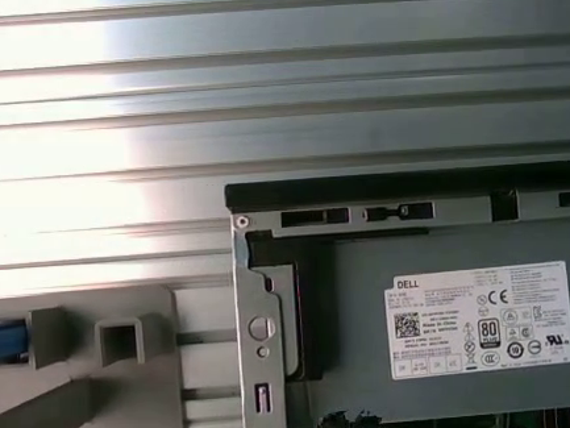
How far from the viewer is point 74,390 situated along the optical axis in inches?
13.55

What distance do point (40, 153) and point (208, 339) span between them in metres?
0.181

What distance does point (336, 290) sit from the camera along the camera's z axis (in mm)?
212

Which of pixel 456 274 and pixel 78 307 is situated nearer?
pixel 456 274

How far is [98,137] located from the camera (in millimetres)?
387

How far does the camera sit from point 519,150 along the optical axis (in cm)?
37.3

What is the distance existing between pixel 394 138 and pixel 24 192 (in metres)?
0.270

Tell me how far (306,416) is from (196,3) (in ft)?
1.014

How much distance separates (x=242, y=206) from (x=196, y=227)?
17.9 centimetres

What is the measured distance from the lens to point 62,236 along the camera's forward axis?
0.382 metres

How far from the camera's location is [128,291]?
0.371 metres

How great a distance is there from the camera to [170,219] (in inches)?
14.94

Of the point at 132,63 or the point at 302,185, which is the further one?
the point at 132,63

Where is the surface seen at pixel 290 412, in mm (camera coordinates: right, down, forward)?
(2, 81, 206)

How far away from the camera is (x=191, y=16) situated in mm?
393

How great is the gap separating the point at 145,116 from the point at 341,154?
14.4 cm

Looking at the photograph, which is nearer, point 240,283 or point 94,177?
point 240,283

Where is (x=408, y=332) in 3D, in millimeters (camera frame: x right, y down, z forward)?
(51, 49, 210)

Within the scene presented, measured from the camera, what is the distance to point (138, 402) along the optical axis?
0.362 metres

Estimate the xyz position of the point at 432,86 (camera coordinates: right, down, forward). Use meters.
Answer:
(0.107, -0.092, 0.381)

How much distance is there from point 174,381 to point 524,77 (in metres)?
0.334
